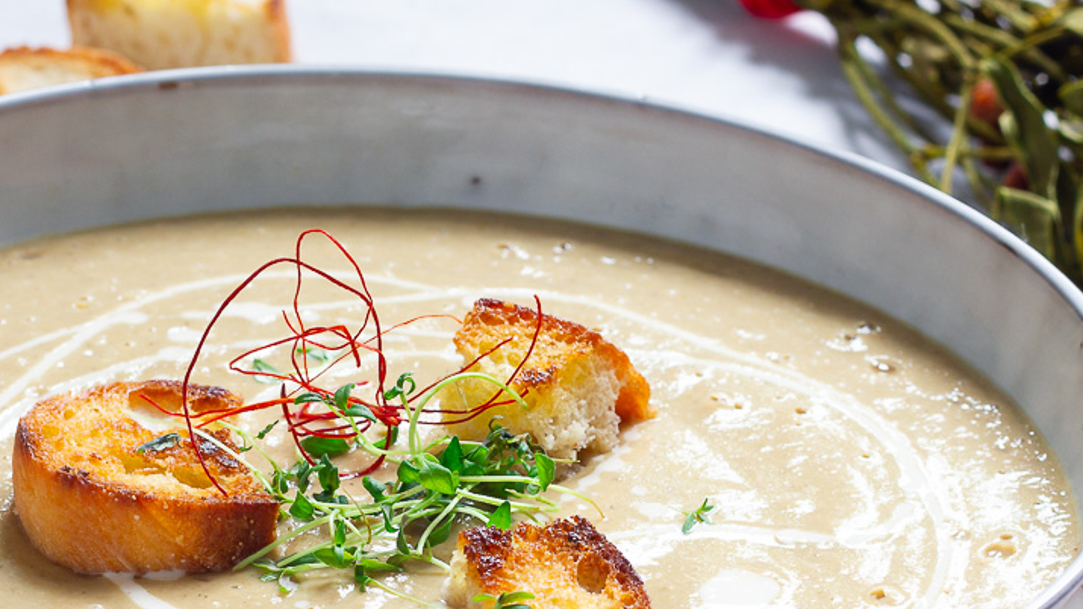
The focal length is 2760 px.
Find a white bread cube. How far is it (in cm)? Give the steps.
Location: (541, 382)
Opposite edges: (452, 344), (650, 412)
Size in pixels = √((650 − 452)² + (412 − 344)²) = 209 px
Real size ≈ 2.7 cm
Depth = focal length × real size ÷ size in pixels = 2760 × 2.7 ÷ 209 = 35.7 cm
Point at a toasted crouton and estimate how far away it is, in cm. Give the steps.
Location: (137, 482)
Opposite edges: (14, 456), (274, 511)
Size in pixels = √((274 − 14)² + (511 − 456)²) = 266 px
Real size ≈ 3.1 cm
Depth = focal length × real size ÷ size in pixels = 2760 × 3.1 ÷ 266 = 32.2 cm
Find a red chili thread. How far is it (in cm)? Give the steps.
Location: (340, 353)
Opposite edges: (150, 403), (532, 353)
Size in pixels = √((532 − 150)² + (403 − 353)²) = 385 px
Real size ≈ 5.1 cm
Depth = focal length × real size ÷ size in pixels = 2760 × 5.1 ÷ 385 = 36.6 cm
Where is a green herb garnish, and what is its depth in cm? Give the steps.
Location: (396, 499)
Opposite edges: (243, 564), (552, 462)
Size in pixels = √((552 − 243)² + (564 − 462)²) = 325 px
Real size ≈ 4.0 cm
Depth = focal length × real size ÷ size in pixels = 2760 × 4.0 ÷ 325 = 34.0 cm
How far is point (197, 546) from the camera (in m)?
0.326
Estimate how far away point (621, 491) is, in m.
0.347
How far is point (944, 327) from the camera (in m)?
0.384
